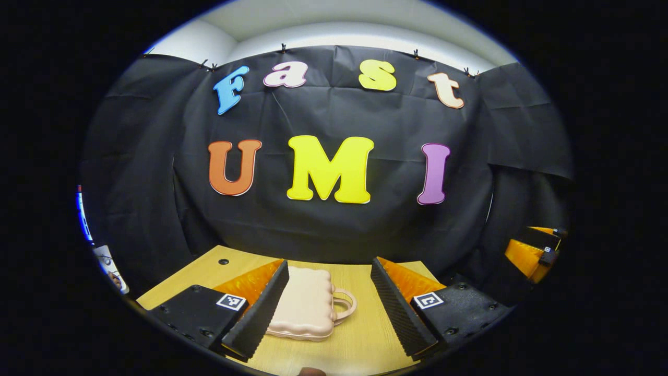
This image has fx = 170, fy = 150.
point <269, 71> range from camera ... 60.4 cm.
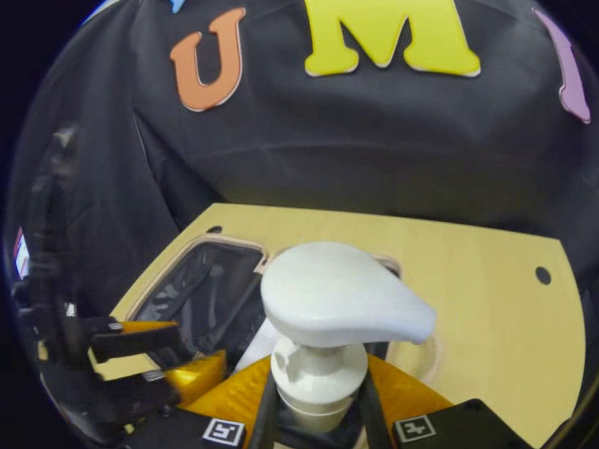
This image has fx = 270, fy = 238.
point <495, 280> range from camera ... 37.4 cm.
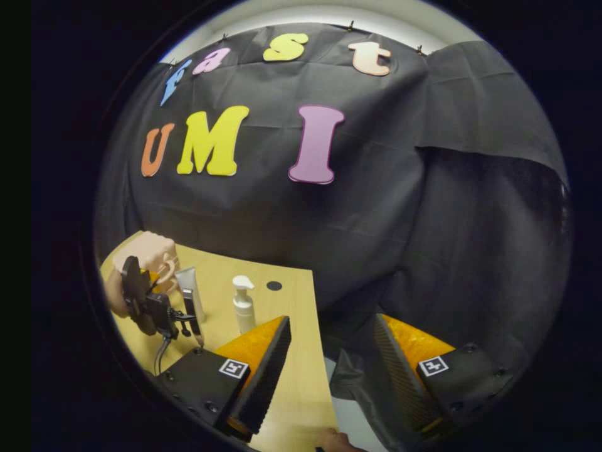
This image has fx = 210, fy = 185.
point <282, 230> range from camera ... 80.6 cm.
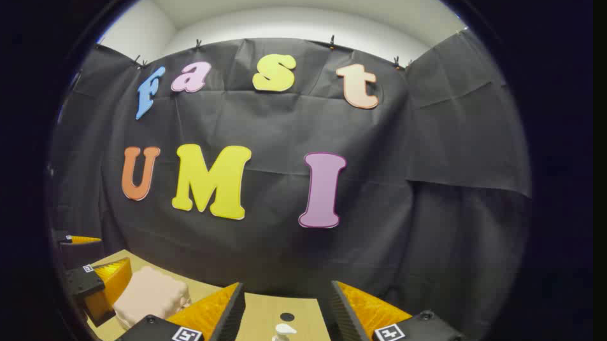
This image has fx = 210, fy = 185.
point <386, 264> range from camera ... 80.2 cm.
